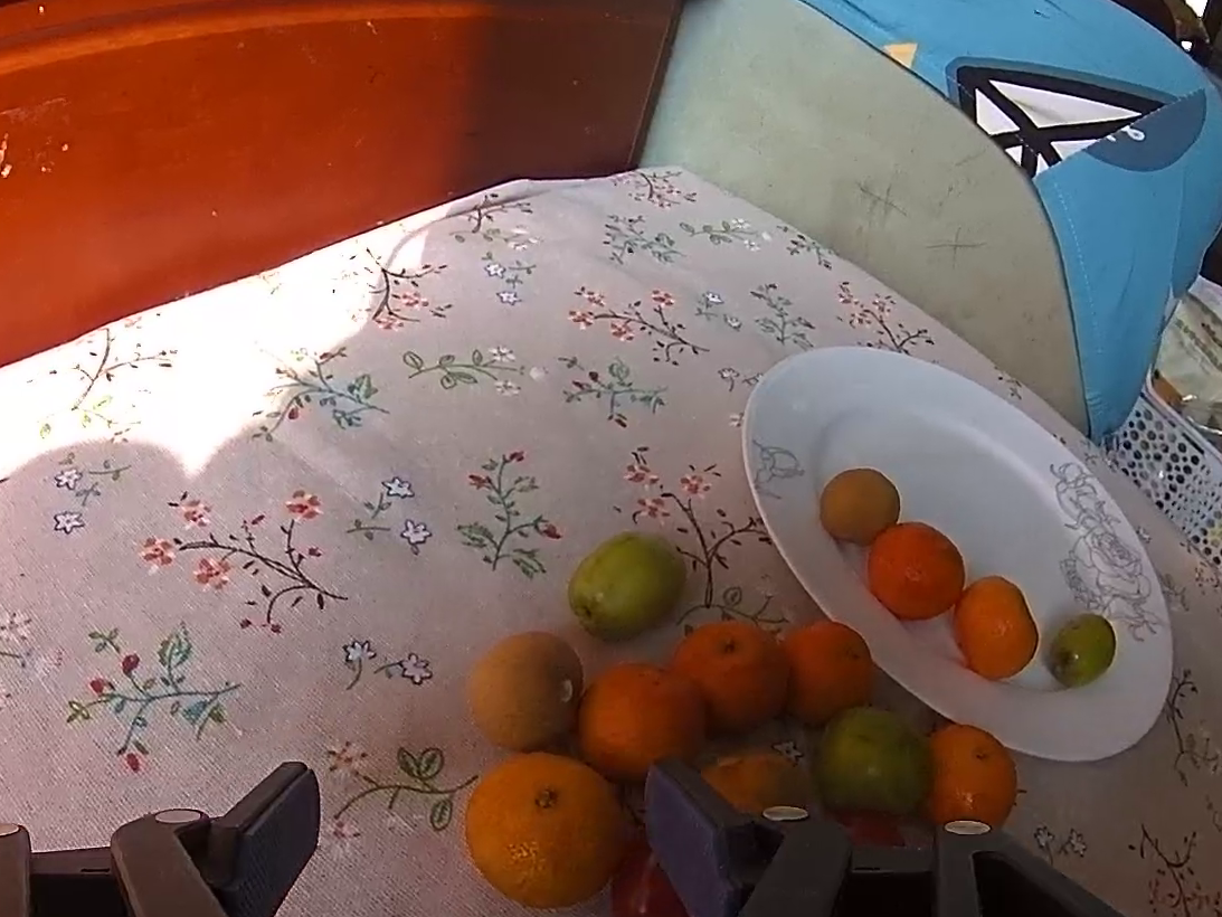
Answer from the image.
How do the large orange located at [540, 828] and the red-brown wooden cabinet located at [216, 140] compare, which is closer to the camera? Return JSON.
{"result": "large orange"}

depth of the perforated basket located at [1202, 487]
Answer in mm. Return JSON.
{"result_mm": 894}

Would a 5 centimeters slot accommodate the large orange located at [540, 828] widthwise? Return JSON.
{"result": true}

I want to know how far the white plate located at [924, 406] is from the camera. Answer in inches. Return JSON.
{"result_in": 12.9}

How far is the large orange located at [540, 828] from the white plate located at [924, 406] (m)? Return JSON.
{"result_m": 0.277}

